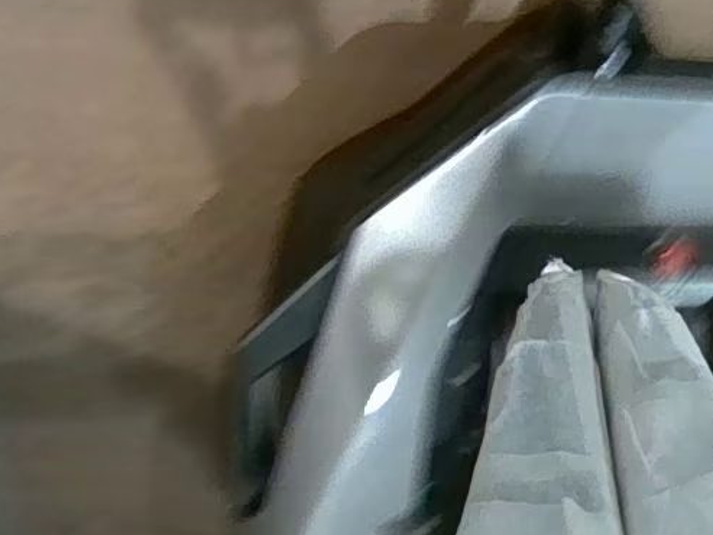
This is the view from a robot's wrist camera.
Q1. Camera distance of the point at <330, 503>? Answer in m.
A1. 0.708 m

Q2. What is the direct line distance between the point at <130, 383> and the point at <386, 136>? Answer in m.
A2. 0.357 m

Q3. Relative to the camera, is the point at <386, 136> farther off than the point at <459, 185>? Reply YES or NO.
A3. YES

Q4. How far is it from the point at <473, 279> over to the point at <576, 171>? Answer in m.
A4. 0.099 m

Q5. The point at <130, 383> and the point at <473, 279>: which of them is farther from the lens?
A5. the point at <130, 383>

Q6. What distance is the point at <576, 171> from the camera at? Answer in m.
A6. 0.607 m

Q7. the depth at the point at <237, 373>? Answer in m.
A7. 0.668 m

Q8. Let me check the distance from the point at <459, 185> to the point at <330, 503>. Answer in m.
A8. 0.269 m

